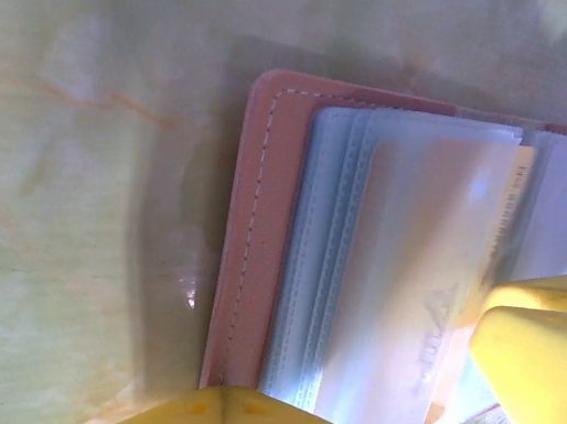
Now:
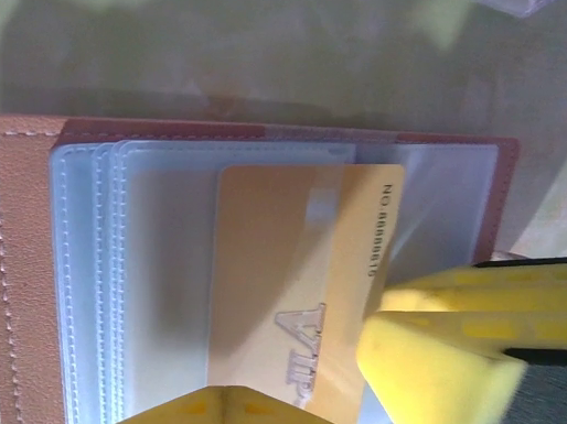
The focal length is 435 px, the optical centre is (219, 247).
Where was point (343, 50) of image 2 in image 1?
[508, 30]
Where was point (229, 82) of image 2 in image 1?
[422, 47]
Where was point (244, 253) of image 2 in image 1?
[423, 217]
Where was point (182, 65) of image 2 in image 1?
[392, 24]
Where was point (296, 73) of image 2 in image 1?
[470, 47]
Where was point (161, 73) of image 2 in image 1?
[375, 29]
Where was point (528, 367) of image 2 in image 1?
out of view
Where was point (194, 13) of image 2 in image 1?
out of view
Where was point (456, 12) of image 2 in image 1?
out of view
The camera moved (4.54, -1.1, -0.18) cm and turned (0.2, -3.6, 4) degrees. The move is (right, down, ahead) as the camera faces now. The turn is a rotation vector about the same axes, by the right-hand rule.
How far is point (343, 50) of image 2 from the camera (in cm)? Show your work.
Same point in image 1: (508, 30)
Lens distortion: small
Without the rotation = (508, 30) rotated by (-0.2, 3.6, -4) degrees = (532, 1)
Parallax in x = 532 - 343 = 189 px
Pixels from centre = 532 - 219 = 313 px
Depth = (focal length × move right - pixels from centre × move ahead) / parallax = (435 × 4.54 - 313 × (-0.18)) / 189 = (1974.9 - (-56.34)) / 189 = 2031.24 / 189 = 10.7 cm
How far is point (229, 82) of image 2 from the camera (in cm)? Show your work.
Same point in image 1: (422, 47)
Lens distortion: small
Without the rotation = (422, 47) rotated by (-0.2, 3.6, -4) degrees = (441, 28)
Parallax in x = 441 - 229 = 212 px
Pixels from centre = 441 - 219 = 222 px
Depth = (focal length × move right - pixels from centre × move ahead) / parallax = (435 × 4.54 - 222 × (-0.18)) / 212 = (1974.9 - (-39.96)) / 212 = 2014.86 / 212 = 9.5 cm
